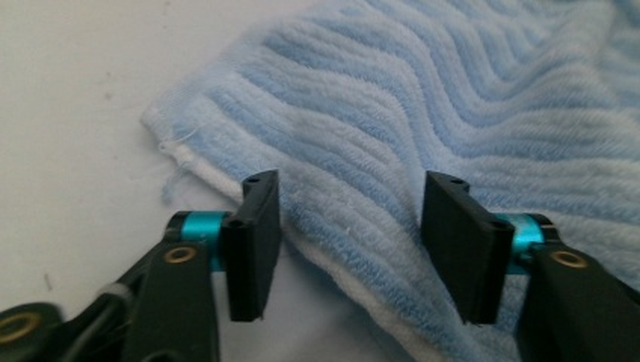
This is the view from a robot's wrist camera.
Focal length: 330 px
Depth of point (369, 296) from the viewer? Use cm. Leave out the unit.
8.8
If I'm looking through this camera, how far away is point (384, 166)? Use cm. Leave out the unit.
11.0
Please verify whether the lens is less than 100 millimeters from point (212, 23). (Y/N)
N
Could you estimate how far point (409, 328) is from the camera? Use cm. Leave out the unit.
8.6
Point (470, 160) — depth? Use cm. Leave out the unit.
13.8
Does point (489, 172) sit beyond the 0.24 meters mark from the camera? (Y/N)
N
